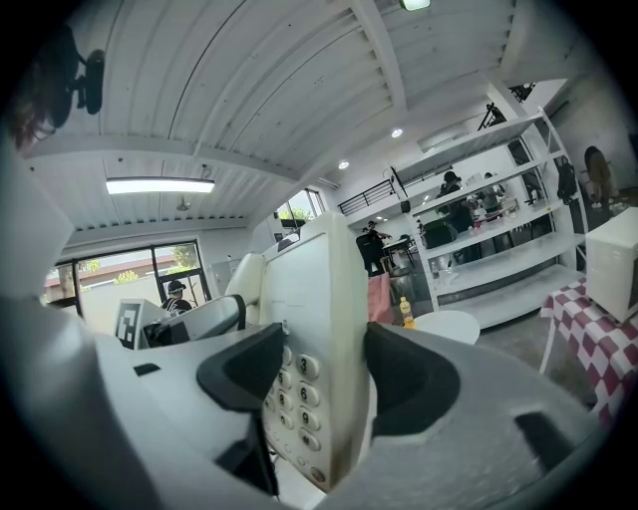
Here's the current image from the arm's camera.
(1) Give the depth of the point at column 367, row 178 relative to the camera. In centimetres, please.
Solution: Estimated at 717.3 centimetres.
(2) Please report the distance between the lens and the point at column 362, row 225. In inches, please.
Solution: Looks like 316.8 inches.
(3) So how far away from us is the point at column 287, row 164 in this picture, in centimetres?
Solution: Close to 223.6 centimetres.
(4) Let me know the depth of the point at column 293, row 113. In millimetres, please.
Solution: 1321 millimetres, roughly.
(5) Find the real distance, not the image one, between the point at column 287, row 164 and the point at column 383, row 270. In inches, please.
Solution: Roughly 94.3 inches in a straight line.
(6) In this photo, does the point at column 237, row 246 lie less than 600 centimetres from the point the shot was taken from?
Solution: yes
